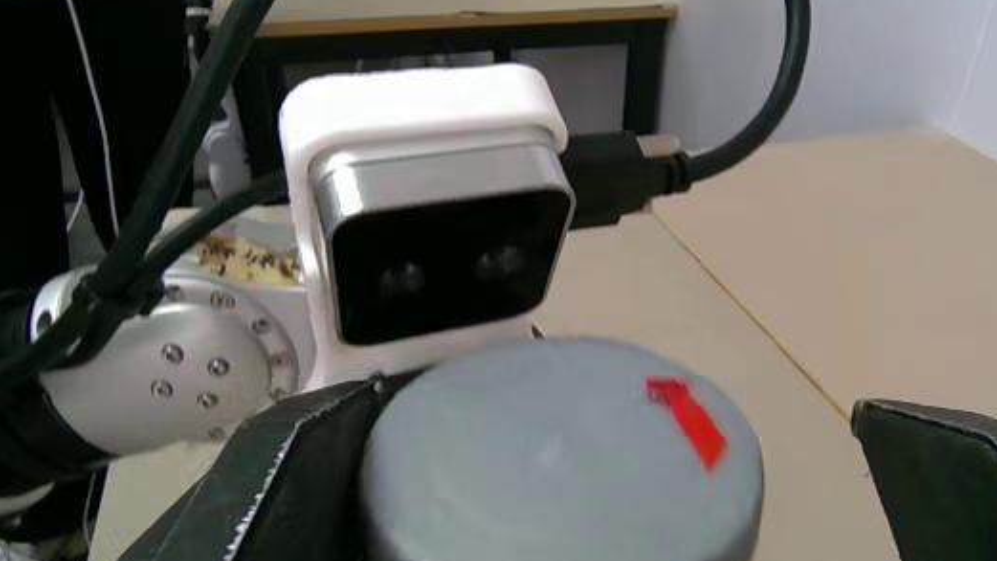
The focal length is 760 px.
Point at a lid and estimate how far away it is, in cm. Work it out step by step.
Pixel: (563, 517)
Endpoints: (362, 503), (760, 503)
Apparent size = 760 - 362 = 398 px
Actual size: about 4.3 cm
Distance from the camera = focal length * actual size / apparent size = 760 * 4.3 / 398 = 8.2 cm
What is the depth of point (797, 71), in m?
0.15
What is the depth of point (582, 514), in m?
0.08
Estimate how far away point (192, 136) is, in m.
0.13
